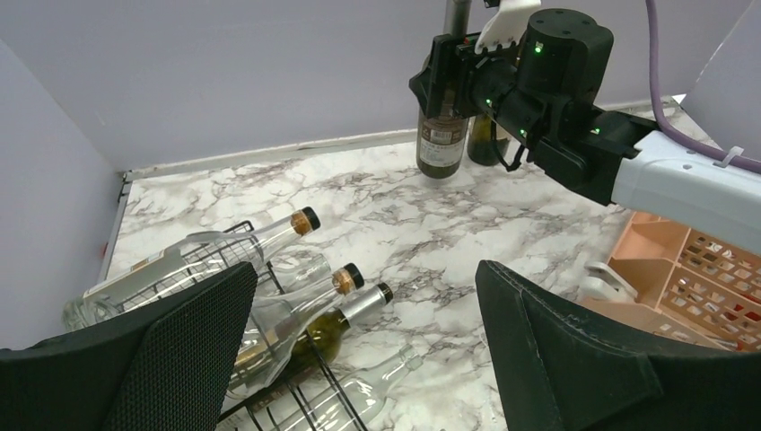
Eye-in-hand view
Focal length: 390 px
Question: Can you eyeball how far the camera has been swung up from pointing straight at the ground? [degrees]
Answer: 37

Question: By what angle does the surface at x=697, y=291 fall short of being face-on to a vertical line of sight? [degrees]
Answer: 87

